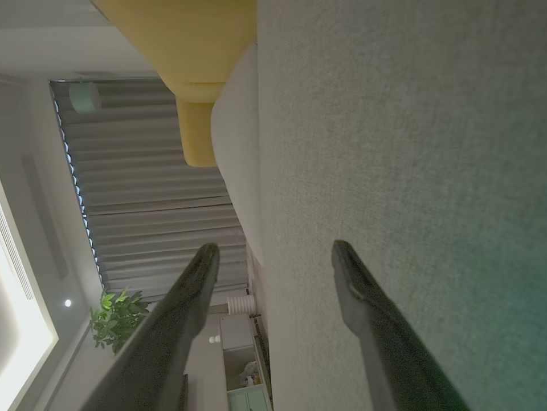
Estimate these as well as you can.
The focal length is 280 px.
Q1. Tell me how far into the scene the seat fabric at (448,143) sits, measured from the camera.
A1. Roughly 0.3 ft

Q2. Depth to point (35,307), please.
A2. Roughly 8.9 ft

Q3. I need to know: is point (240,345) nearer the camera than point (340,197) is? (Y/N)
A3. N

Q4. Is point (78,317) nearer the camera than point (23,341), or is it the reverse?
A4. Point (23,341)

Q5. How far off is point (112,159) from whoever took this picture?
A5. Roughly 11.1 ft

